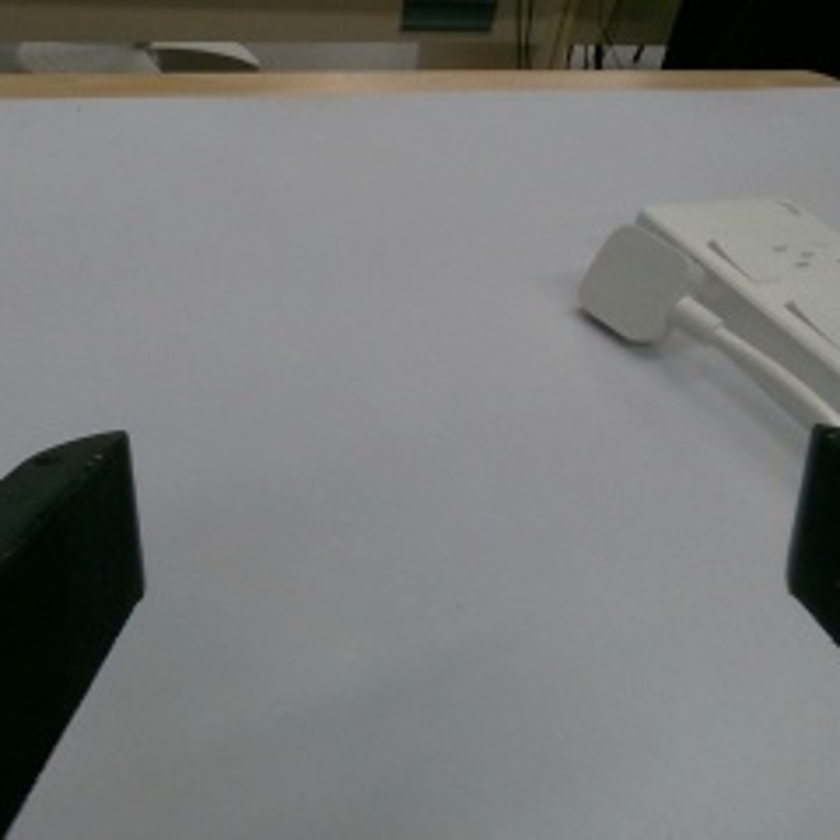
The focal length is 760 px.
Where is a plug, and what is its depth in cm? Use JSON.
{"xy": [635, 281], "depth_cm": 27.8}
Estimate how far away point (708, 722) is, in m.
0.175
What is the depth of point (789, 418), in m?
0.266
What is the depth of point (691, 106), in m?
0.509
